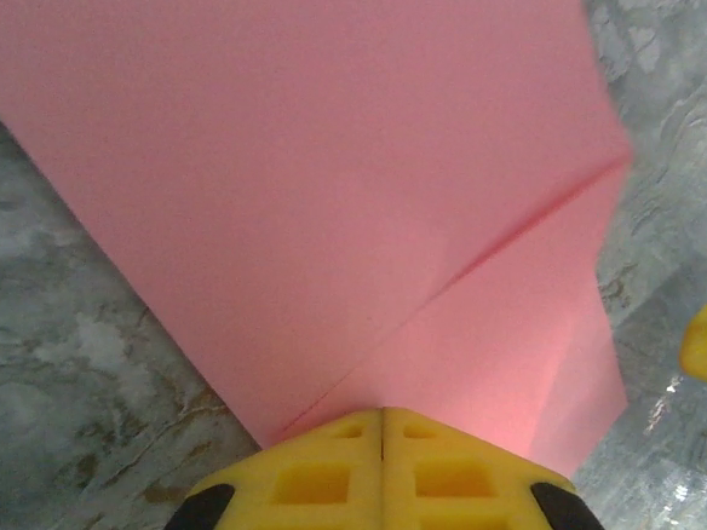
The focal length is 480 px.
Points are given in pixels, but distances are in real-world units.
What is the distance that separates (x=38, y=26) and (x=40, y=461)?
6.0cm

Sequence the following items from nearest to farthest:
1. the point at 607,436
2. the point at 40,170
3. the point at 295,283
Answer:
the point at 40,170, the point at 295,283, the point at 607,436

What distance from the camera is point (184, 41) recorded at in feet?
0.231

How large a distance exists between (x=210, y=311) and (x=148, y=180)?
0.90 inches

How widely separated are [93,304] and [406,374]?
0.206 feet

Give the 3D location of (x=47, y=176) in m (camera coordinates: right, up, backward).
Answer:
(-0.041, 0.012, -0.065)

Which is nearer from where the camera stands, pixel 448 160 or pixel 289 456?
pixel 289 456

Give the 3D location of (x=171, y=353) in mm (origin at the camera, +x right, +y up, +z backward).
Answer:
(-29, -14, -78)

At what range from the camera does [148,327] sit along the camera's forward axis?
0.075 m

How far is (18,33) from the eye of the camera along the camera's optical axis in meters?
0.061

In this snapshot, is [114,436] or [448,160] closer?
[114,436]

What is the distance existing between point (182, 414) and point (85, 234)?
0.033m

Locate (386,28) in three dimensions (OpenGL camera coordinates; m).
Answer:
(0.006, 0.044, -0.087)

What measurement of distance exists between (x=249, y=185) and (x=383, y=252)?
0.030 m

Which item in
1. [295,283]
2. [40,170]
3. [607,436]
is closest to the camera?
[40,170]

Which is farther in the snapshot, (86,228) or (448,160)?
(448,160)

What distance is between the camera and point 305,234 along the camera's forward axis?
8.6 cm

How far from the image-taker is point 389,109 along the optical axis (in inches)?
3.57

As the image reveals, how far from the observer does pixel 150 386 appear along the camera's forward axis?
0.253ft

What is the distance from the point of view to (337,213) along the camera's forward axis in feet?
0.290

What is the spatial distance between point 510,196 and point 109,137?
0.085 m

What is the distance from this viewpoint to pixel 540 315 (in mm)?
127

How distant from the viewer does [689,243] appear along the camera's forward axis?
0.535 feet
